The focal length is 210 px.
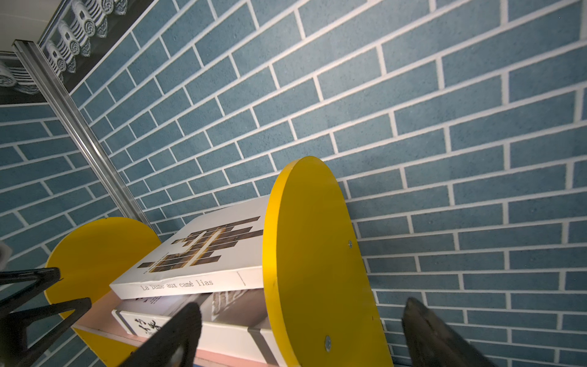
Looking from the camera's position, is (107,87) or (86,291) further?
(107,87)

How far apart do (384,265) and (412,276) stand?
5.4 centimetres

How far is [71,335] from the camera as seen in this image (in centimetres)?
48.4

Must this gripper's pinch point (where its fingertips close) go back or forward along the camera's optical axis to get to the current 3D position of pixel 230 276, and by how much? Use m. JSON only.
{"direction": "forward", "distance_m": 0.108}

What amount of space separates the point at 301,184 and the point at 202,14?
1.129 ft

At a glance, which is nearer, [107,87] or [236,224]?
[236,224]

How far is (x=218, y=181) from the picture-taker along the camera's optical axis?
1.563 feet

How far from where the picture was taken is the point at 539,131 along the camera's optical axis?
0.26m

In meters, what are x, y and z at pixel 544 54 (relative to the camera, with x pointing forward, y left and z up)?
(0.235, -0.279, 0.148)

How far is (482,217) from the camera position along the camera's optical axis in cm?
31.9

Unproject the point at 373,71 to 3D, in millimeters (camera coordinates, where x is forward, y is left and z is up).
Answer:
(294, -107, 162)

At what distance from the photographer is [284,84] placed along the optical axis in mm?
340

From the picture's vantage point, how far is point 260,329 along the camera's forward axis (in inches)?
6.26

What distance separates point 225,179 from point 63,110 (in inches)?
18.09

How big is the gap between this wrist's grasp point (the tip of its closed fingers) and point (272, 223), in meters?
0.06

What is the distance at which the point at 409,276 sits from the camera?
1.324 ft

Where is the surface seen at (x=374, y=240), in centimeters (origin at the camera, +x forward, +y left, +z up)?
(39.9, -14.7, -8.7)

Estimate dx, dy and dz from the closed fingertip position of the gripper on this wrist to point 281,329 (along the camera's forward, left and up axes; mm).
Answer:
(41, 10, -33)

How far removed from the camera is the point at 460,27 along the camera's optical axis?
0.25 metres

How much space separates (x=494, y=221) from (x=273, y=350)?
0.36 metres

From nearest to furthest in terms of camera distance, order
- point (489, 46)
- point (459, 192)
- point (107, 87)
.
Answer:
1. point (489, 46)
2. point (459, 192)
3. point (107, 87)

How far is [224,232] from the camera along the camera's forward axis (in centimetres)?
29.4

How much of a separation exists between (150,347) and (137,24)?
20.73 inches

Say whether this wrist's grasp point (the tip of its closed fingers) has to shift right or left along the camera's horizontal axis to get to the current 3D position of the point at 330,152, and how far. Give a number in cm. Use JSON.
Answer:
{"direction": "right", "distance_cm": 5.7}

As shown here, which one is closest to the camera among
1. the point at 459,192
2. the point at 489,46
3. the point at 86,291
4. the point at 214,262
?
the point at 214,262

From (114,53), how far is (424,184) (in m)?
0.64

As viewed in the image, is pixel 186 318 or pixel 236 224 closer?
pixel 186 318
